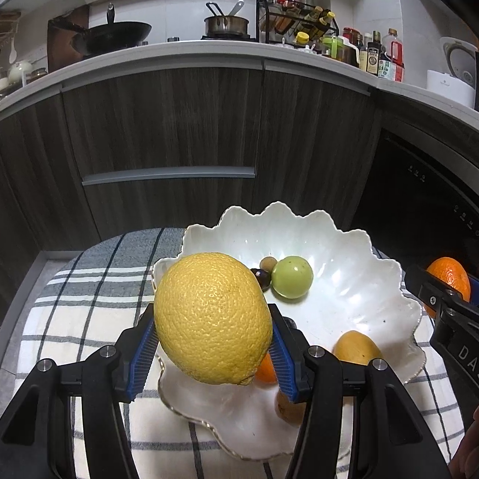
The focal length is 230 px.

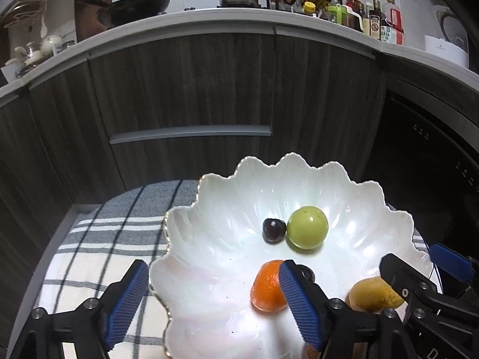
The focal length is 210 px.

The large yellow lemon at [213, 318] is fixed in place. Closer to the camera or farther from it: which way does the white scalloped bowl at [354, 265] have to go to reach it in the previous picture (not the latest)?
closer
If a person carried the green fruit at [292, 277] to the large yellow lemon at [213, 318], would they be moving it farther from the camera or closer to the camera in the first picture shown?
closer
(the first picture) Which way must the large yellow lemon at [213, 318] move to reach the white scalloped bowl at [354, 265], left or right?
right
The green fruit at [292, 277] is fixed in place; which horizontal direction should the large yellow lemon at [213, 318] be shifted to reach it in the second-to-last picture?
right
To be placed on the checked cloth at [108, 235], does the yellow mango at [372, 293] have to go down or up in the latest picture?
up
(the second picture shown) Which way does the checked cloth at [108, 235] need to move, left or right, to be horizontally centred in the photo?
right
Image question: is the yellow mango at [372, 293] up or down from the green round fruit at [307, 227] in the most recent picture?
down
